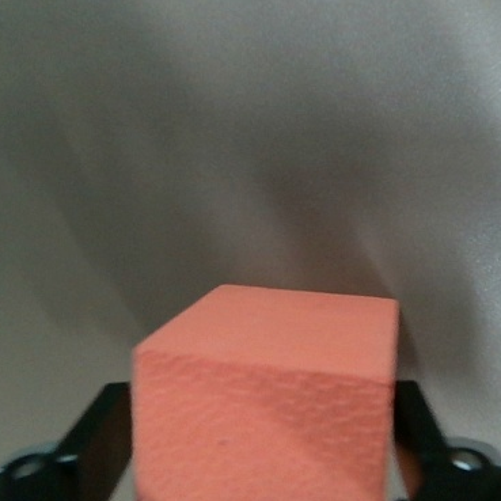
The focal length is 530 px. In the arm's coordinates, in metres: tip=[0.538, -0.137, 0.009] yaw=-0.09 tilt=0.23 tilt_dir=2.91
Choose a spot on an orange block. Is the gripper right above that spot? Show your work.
Orange block: at (262, 390)
Going straight down, the gripper lands at: (263, 397)
Gap right in the picture ≈ 0.015 m
Gap up in the picture ≈ 0.025 m
Picture right, in the arm's axes = (cos(yaw), sin(yaw)) = (cos(-0.09), sin(-0.09)) = (0.996, -0.090)
Picture up, in the arm's axes = (-sin(yaw), cos(yaw)) = (0.090, 0.996)
Move = gap right · picture right + gap up · picture up = 0.015 · (0.996, -0.090) + 0.025 · (0.090, 0.996) = (0.017, 0.024) m
Goal = tip + move = (0.538, -0.137) + (0.017, 0.024) = (0.555, -0.113) m
Distance to move = √(0.017² + 0.024²) = 0.029 m
Lined up (within 0.02 m)? 0.029 ≥ 0.02, so no
